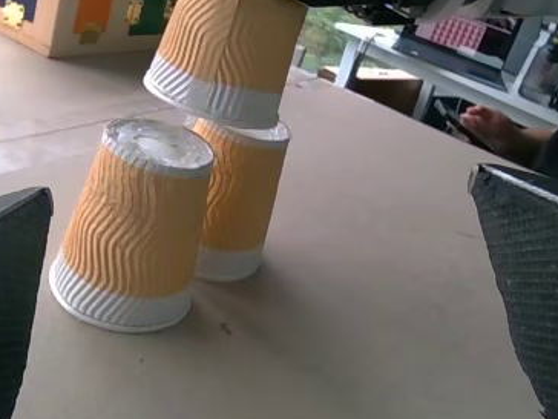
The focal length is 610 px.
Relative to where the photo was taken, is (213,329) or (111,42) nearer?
(213,329)

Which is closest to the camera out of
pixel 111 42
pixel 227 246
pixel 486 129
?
pixel 227 246

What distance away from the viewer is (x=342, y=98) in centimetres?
80.3

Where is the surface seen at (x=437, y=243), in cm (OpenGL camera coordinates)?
(12.2, -2.6, -49.3)

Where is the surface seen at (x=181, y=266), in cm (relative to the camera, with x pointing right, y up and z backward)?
(-4.7, -2.7, -29.0)

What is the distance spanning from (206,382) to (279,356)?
1.86 inches

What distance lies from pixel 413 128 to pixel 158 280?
1.848ft

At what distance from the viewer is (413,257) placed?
0.46 meters

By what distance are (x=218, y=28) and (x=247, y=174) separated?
81 millimetres

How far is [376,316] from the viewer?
372 millimetres

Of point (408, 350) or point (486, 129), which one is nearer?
point (408, 350)

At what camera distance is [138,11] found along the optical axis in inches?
26.32

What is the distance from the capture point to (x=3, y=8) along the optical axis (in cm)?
61.3

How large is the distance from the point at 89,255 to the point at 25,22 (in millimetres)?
430

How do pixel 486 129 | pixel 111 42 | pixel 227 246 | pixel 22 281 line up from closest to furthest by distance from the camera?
1. pixel 22 281
2. pixel 227 246
3. pixel 111 42
4. pixel 486 129

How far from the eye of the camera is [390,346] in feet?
1.15

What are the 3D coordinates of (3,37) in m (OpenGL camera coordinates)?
(-0.293, 0.183, -0.607)

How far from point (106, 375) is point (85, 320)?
0.04m

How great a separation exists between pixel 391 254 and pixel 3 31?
18.58 inches

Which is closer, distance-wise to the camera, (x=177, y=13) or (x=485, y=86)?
(x=177, y=13)

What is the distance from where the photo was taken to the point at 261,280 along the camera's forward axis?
36.7 centimetres

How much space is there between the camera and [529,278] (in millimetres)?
89

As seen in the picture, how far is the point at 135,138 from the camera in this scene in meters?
0.27
